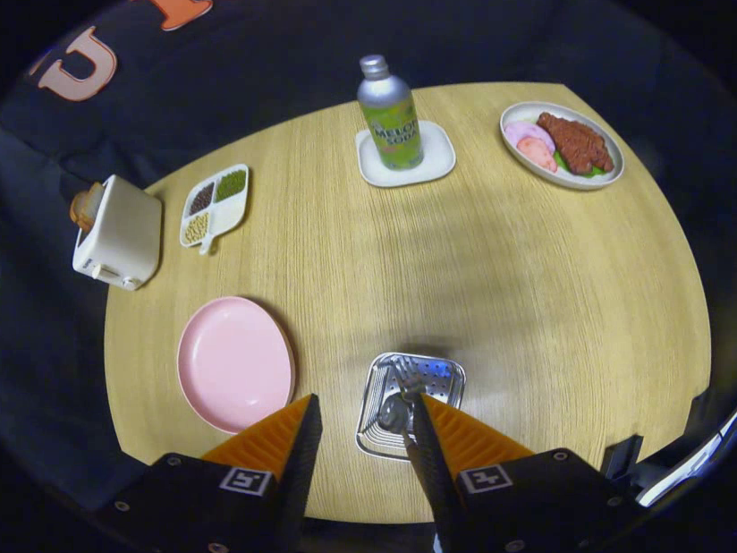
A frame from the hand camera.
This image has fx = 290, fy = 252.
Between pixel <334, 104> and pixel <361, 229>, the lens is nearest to pixel <361, 229>.
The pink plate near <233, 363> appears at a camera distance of 342mm.
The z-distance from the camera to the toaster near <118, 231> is 368mm.
